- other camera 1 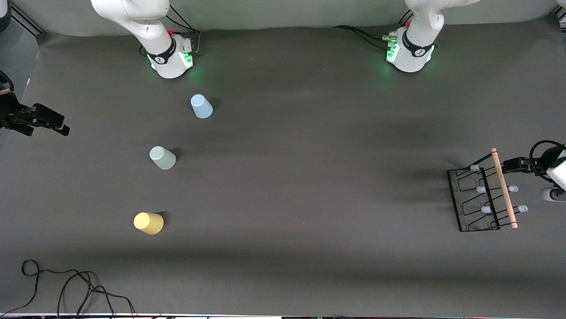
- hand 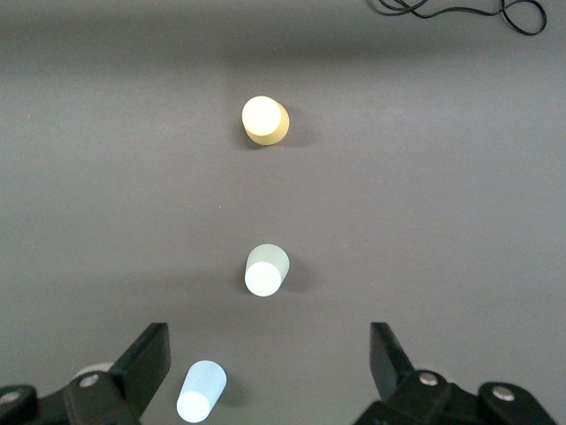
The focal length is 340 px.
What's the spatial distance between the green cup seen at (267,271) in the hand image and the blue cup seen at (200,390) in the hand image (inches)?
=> 9.7 inches.
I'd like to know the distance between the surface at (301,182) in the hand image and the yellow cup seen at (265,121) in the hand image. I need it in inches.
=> 5.5 inches.
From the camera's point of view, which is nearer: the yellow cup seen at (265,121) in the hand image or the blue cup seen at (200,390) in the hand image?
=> The yellow cup.
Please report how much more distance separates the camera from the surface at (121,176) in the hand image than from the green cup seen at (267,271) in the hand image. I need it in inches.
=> 3.3 inches.
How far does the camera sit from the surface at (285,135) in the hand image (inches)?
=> 22.8 inches.
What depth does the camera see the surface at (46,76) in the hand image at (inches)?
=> 23.0 inches.
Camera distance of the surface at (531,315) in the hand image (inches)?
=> 23.9 inches.
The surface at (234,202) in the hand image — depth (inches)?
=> 23.7 inches.
